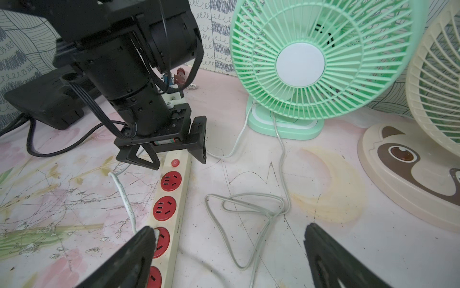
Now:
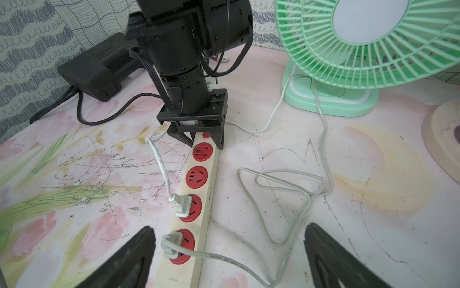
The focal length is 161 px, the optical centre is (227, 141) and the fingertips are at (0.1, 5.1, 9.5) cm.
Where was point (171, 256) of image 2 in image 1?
out of view
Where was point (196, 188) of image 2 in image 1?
[164, 220]
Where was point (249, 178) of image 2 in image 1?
[216, 204]
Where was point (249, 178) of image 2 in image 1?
[216, 203]
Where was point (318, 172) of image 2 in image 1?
[278, 192]
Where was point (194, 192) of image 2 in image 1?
[162, 224]
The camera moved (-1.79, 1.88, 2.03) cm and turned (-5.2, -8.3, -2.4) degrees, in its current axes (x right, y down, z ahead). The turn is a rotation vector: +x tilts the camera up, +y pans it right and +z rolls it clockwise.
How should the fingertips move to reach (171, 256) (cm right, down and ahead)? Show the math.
In image 1: out of view, so can't triangulate
Depth ≈ 19.4 cm
Right of the camera ≈ -6.8 cm
Down from the camera ≈ 12.9 cm
Offset = (right, down, depth) - fingertips = (-6.8, 12.9, 19.4) - (0.1, 5.1, 9.5) = (-6.9, 7.8, 9.9) cm
Is that point where the fingertips would close? no
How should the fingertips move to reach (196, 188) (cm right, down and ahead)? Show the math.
In image 1: (164, 220)
Lens distortion: small, but non-square pixels can throw off triangulation
Depth ≈ 25.0 cm
Right of the camera ≈ -4.8 cm
Down from the camera ≈ 6.8 cm
Offset = (right, down, depth) - fingertips = (-4.8, 6.8, 25.0) - (0.1, 5.1, 9.5) = (-4.9, 1.7, 15.5) cm
Is that point where the fingertips would close? no
